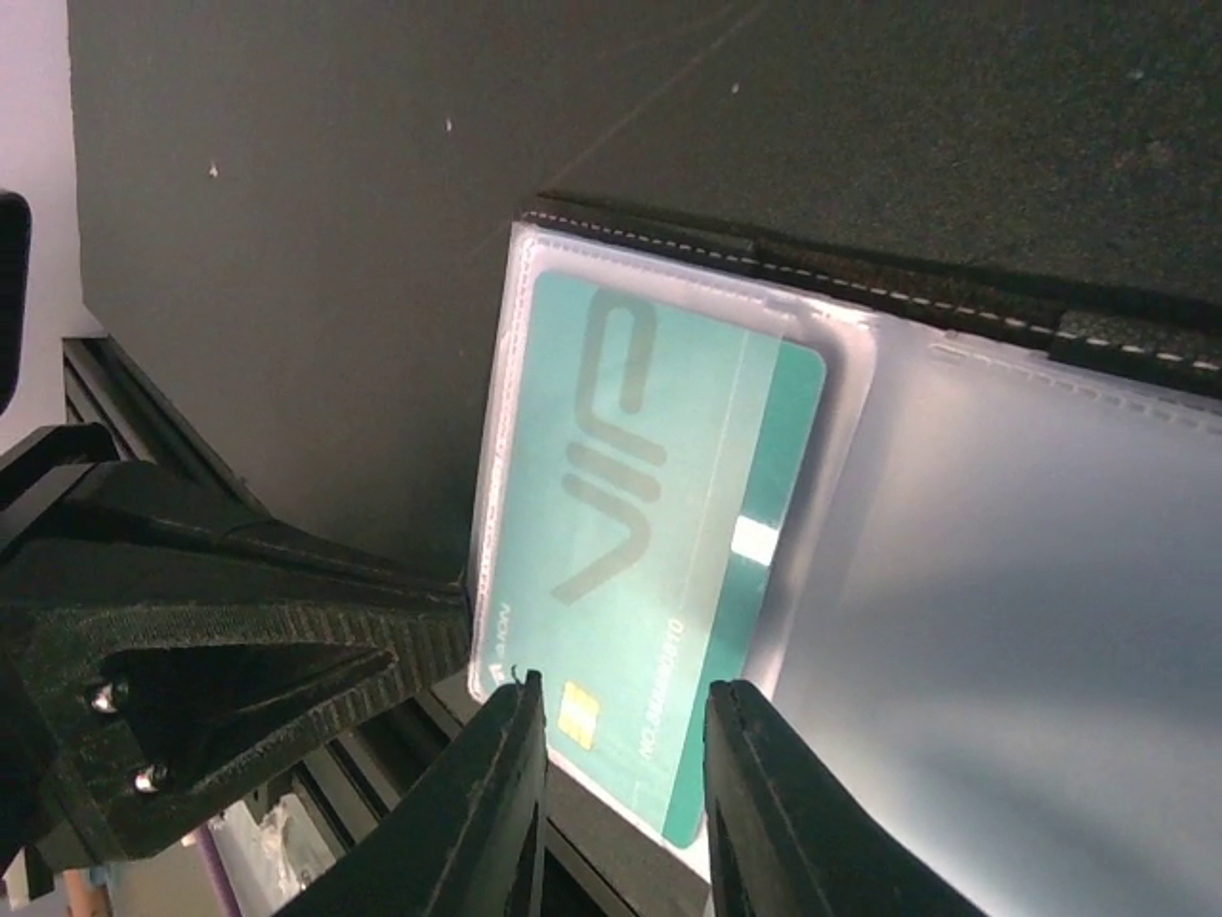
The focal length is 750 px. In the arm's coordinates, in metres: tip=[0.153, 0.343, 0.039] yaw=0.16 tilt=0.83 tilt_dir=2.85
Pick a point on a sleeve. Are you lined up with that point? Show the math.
Sleeve: at (640, 554)
Spot straight below the gripper: (730, 671)
Gap right in the picture ≈ -0.017 m
Gap up in the picture ≈ 0.016 m
Picture right, in the arm's axes = (cos(yaw), sin(yaw)) = (cos(0.16), sin(0.16)) = (0.987, 0.159)
Picture up, in the arm's axes = (-sin(yaw), cos(yaw)) = (-0.159, 0.987)
Move = gap right * picture right + gap up * picture up = -0.017 * (0.987, 0.159) + 0.016 * (-0.159, 0.987) = (-0.019, 0.013) m
New position = tip + move = (0.153, 0.343) + (-0.019, 0.013) = (0.134, 0.356) m
Length of the move = sqrt((-0.019)^2 + 0.013^2) = 0.023 m
Lined up (within 0.02 m)? 0.023 >= 0.02, so no
